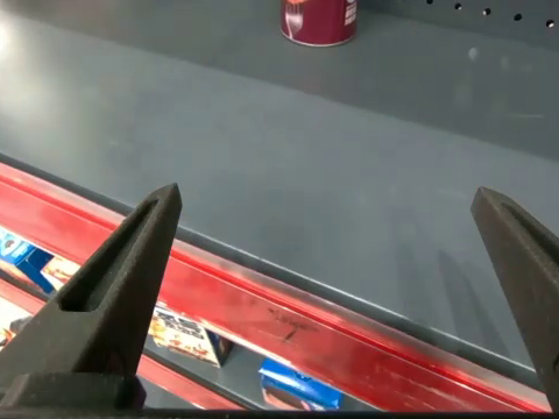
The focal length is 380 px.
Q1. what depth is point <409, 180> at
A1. 238 mm

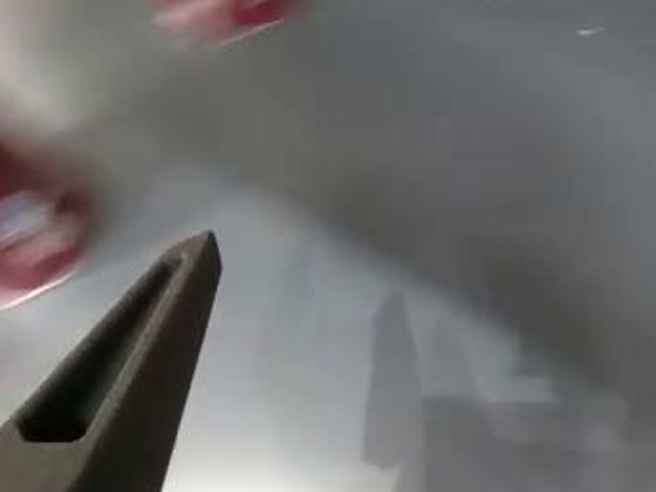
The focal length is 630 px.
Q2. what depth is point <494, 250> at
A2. 270 mm

